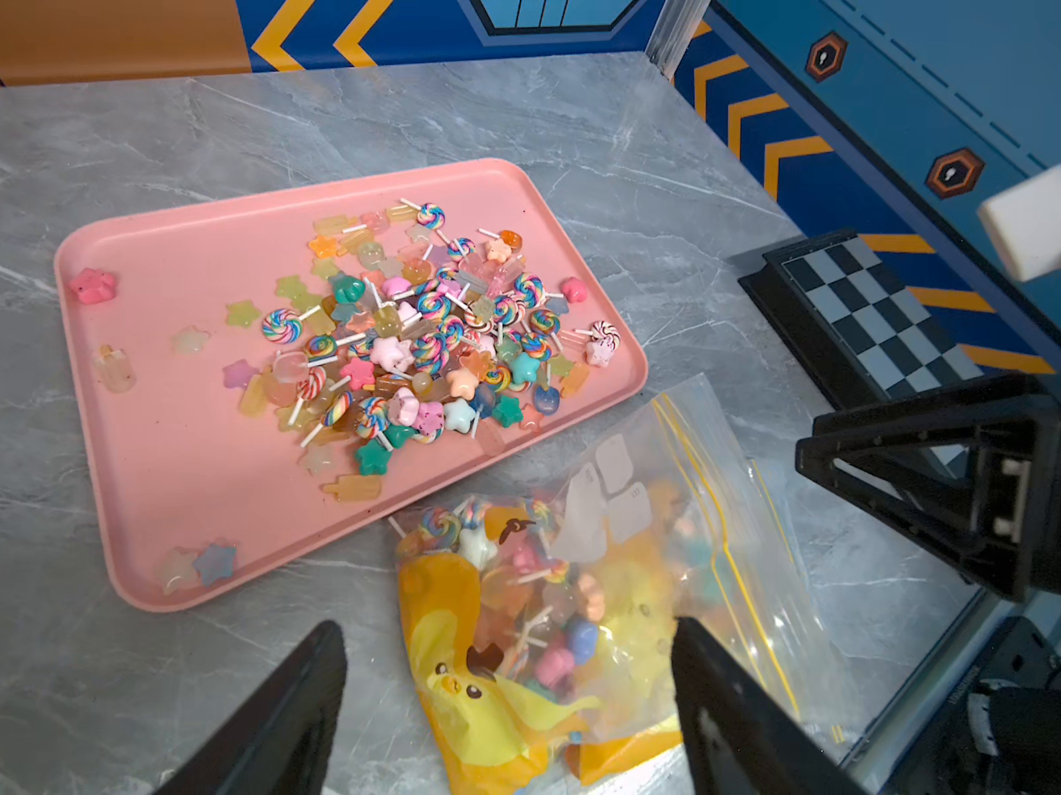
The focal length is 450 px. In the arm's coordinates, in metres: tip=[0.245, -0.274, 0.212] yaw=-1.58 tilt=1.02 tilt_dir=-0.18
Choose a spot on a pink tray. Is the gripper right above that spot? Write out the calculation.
Pink tray: at (162, 439)
Where the gripper would land: (435, 656)
Error right in the image ≈ -0.167 m
Error up in the image ≈ 0.109 m
Image right, in the arm's axes = (cos(yaw), sin(yaw)) = (cos(-1.58), sin(-1.58)) = (-0.009, -1.000)
Image up, in the arm's axes = (-sin(yaw), cos(yaw)) = (1.000, -0.009)
Move = error right × image right + error up × image up = -0.167 × (-0.009, -1.000) + 0.109 × (1.000, -0.009) = (0.111, 0.166) m
Goal = tip + move = (0.245, -0.274) + (0.111, 0.166) = (0.356, -0.108) m
Distance to move = √(0.111² + 0.166²) = 0.200 m
Lined up (within 0.02 m)? 0.200 ≥ 0.02, so no
